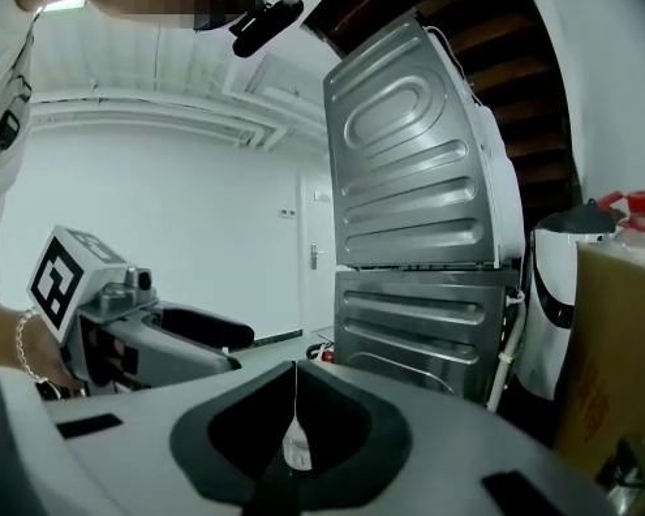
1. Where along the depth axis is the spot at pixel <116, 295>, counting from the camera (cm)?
around 10 centimetres
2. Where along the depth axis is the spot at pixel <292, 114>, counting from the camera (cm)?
around 157 centimetres
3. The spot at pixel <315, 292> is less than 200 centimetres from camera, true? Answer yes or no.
no
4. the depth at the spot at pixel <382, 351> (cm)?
around 54 centimetres
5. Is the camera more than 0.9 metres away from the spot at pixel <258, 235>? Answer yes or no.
yes
